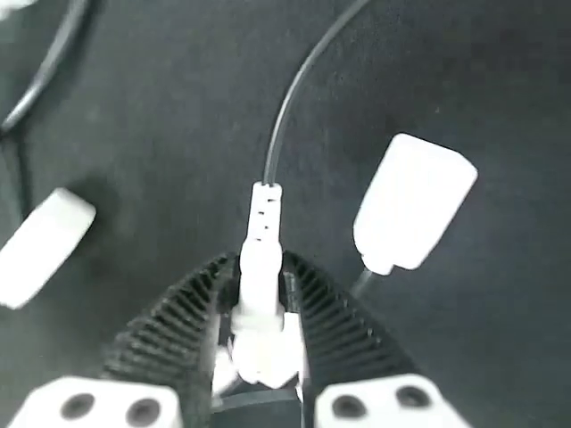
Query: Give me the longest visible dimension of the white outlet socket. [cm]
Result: 6.0 cm
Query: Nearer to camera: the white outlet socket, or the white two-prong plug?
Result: the white two-prong plug
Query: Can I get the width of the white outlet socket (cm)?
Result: 3.4 cm
